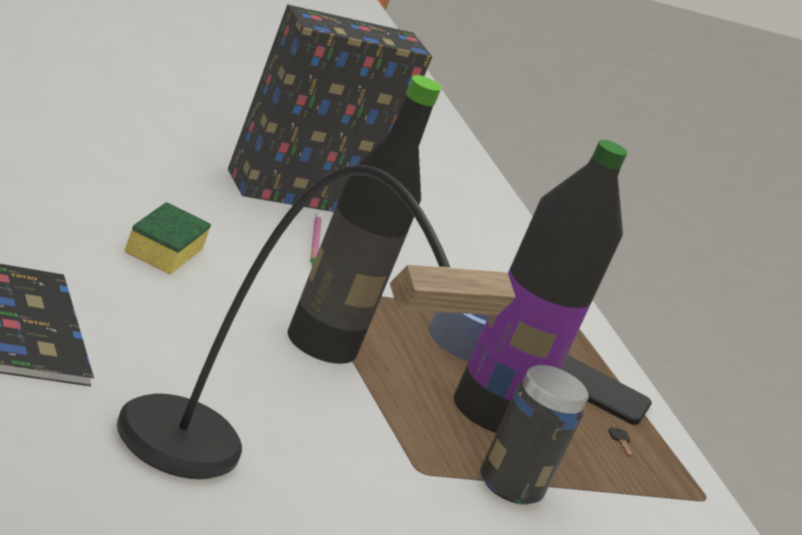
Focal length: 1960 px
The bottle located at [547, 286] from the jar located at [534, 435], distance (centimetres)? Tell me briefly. Approximately 16 cm.
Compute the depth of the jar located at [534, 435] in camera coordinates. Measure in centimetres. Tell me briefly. Its depth is about 182 cm.
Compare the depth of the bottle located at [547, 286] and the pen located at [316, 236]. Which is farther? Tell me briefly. The farther one is the pen.
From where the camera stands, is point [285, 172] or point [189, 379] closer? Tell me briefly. Point [189, 379] is the nearer one.
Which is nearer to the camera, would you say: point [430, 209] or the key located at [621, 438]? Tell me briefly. The key located at [621, 438] is closer to the camera.
